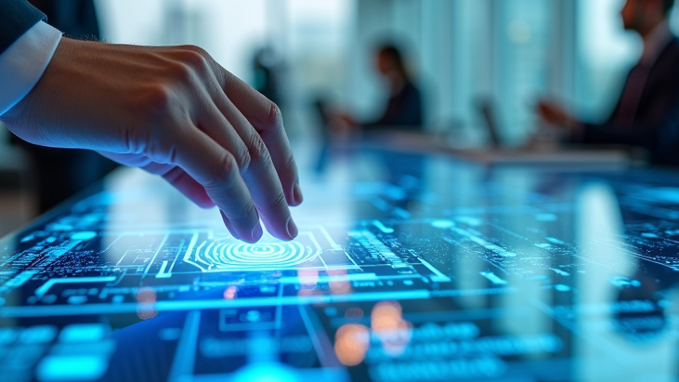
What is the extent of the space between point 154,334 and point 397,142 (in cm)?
264

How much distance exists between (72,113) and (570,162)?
4.93ft

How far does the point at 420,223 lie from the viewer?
79cm

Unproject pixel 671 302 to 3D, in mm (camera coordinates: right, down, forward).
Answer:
(231, 78, 450)

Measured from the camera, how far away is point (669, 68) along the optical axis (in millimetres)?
2584

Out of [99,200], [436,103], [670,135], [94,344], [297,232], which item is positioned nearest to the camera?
[94,344]

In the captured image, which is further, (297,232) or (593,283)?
(297,232)

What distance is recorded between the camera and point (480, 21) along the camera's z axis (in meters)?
7.06

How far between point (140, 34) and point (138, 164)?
9.30m

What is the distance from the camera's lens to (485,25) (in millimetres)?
6780

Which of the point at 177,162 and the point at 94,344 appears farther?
the point at 177,162

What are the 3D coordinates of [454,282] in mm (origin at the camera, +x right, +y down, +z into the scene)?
(90, 71, 497)

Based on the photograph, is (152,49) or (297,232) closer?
(152,49)

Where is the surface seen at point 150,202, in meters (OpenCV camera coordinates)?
(-0.31, 0.02, 1.03)

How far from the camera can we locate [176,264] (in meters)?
0.56

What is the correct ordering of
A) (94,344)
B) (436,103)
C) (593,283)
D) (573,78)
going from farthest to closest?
(436,103) → (573,78) → (593,283) → (94,344)

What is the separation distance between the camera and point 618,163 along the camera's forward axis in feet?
5.69

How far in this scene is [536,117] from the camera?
8.99 feet

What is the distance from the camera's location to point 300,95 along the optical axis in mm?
10370

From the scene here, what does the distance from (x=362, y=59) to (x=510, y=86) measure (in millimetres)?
4112

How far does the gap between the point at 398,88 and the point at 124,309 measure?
16.5ft

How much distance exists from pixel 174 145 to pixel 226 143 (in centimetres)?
5

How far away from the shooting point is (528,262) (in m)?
0.57
